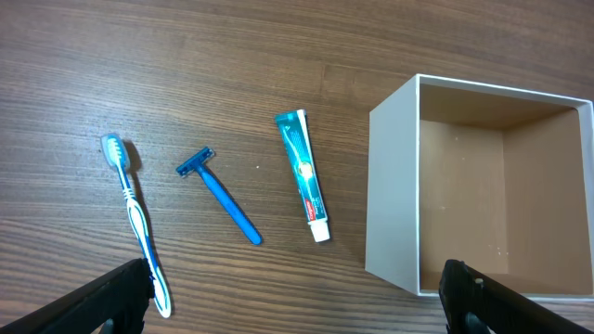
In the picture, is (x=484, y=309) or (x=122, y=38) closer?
(x=484, y=309)

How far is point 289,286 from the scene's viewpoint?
315 millimetres

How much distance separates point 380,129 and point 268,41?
16.7 centimetres

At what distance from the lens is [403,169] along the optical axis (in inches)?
10.45

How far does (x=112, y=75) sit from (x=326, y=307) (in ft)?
1.101

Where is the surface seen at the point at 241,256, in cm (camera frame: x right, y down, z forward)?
(-5.8, 9.2, 31.2)

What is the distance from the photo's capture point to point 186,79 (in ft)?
1.087

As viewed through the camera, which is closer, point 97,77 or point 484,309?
point 484,309

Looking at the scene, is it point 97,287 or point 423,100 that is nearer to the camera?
point 97,287

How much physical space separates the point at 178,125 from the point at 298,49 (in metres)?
0.164

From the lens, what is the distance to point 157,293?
0.290 meters

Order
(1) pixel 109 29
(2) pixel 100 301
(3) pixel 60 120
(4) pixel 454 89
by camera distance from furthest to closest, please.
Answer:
(1) pixel 109 29
(3) pixel 60 120
(4) pixel 454 89
(2) pixel 100 301

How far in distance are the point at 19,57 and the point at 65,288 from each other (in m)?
0.237

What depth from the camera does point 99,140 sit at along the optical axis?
12.07 inches

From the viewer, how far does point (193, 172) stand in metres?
0.317

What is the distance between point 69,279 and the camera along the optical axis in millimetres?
283

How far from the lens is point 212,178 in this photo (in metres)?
0.304

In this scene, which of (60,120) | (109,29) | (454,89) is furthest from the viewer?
(109,29)

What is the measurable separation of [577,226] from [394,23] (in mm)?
297

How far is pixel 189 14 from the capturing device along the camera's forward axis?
0.343 m

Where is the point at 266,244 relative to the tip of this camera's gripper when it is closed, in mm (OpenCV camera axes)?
(-31, 47, 223)

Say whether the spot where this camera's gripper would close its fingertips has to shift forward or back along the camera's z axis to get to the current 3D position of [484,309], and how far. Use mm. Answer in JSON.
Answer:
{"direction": "back", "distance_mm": 21}

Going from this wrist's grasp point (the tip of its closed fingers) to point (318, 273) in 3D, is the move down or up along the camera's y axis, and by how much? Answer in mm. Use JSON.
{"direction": "down", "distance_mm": 79}

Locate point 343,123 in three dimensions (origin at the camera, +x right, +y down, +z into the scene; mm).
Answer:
(54, -52, 353)

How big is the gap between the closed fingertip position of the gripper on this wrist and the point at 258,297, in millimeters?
239

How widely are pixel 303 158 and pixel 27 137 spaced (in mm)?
276

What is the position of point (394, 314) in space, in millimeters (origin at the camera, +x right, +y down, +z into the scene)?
(107, 161, 329)
